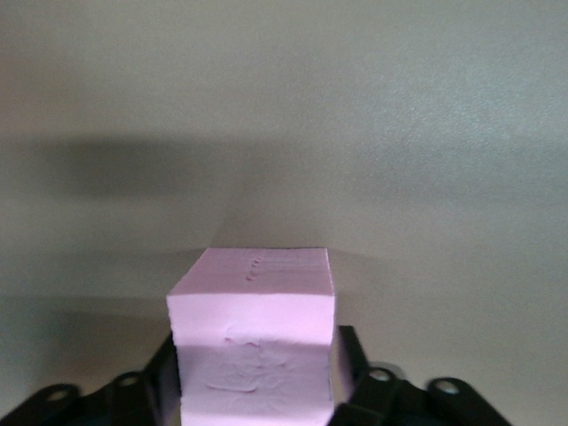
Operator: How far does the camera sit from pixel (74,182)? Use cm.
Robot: 18.0 centimetres
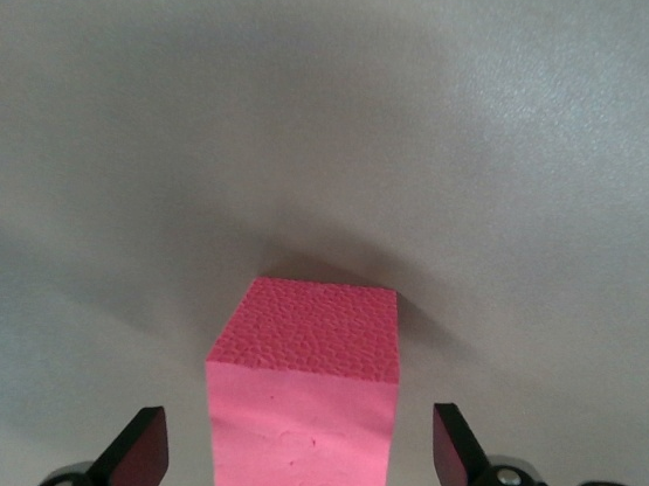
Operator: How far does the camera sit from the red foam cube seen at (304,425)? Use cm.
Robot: 14.4 centimetres
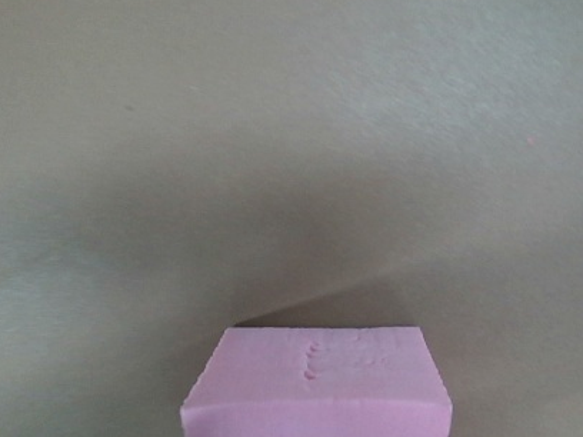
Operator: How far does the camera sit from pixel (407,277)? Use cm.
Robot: 17.6 centimetres
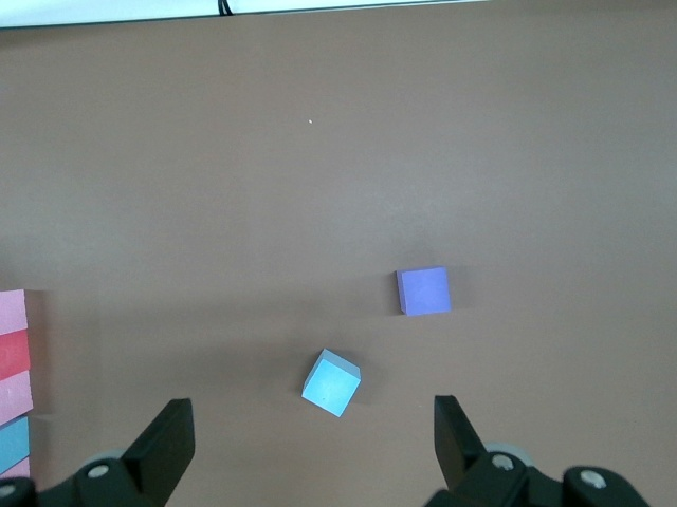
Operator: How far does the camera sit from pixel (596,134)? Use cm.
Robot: 59.8 centimetres
